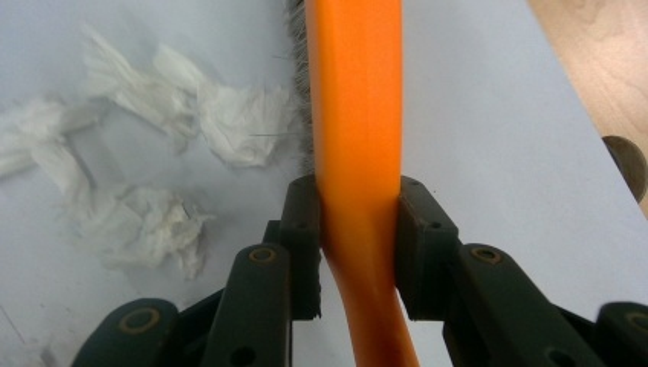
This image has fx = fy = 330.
How distant is the point at (38, 147) from the point at (233, 68)? I need it in centimetres. No need to be exact. Just the number.
Answer: 9
Of the point at (330, 210) and the point at (38, 147), which is a longer way from the camera?
Answer: point at (38, 147)
Compare the depth of the point at (58, 132) and the point at (544, 153); which is closer to the camera?
Answer: point at (58, 132)
From this vantage point, how far off is the point at (40, 170)? I need it in centimetres. No need to be exact. Just the number.
Answer: 14
Using depth, how far is the point at (330, 210) from the point at (570, 210)? I need it in centimetres. No need to be exact. Just the number.
Answer: 16
Report the depth value at the point at (570, 210). I need it in centimetres. No need to be exact. Just the number.
Answer: 18
